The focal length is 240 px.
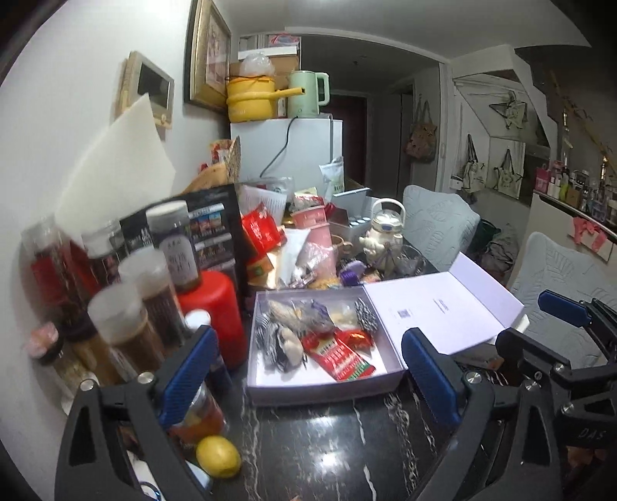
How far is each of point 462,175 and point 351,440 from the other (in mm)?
2193

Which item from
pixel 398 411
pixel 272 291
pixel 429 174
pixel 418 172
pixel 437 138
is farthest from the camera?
pixel 418 172

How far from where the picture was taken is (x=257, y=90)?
0.796 meters

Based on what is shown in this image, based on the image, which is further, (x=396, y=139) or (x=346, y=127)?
(x=346, y=127)

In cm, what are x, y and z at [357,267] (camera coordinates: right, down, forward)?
(11.4, 1.6, 52.7)

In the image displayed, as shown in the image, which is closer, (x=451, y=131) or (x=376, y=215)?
(x=376, y=215)

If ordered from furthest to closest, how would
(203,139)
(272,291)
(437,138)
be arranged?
(437,138)
(203,139)
(272,291)

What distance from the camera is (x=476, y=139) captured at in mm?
1567

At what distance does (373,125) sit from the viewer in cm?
328.5

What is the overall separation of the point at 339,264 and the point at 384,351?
34.9 cm

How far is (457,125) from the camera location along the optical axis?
150.3cm

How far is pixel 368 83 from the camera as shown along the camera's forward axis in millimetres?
2556

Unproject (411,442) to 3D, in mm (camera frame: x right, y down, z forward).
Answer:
(145, 254, 232)

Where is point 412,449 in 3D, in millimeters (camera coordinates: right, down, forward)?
(143, 259, 221)

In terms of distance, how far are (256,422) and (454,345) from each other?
322 mm

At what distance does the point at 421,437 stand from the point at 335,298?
31.6 cm

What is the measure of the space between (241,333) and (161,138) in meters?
0.527

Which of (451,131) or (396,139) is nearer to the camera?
(451,131)

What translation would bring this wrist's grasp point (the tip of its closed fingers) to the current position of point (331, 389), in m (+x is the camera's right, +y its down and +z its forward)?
(0.034, 0.143, 0.160)

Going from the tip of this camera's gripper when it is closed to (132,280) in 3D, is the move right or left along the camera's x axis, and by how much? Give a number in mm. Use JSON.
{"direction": "left", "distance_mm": 172}

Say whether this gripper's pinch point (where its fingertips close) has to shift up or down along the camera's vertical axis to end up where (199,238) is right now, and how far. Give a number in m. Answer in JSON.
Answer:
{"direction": "up", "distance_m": 0.071}

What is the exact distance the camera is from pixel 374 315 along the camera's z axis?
0.411 metres

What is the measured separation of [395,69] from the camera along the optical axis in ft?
5.937

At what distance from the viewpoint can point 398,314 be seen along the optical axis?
39.0 centimetres

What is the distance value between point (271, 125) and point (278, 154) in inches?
5.58

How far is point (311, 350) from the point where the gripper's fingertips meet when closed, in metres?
0.279

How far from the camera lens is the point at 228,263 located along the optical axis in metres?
0.414
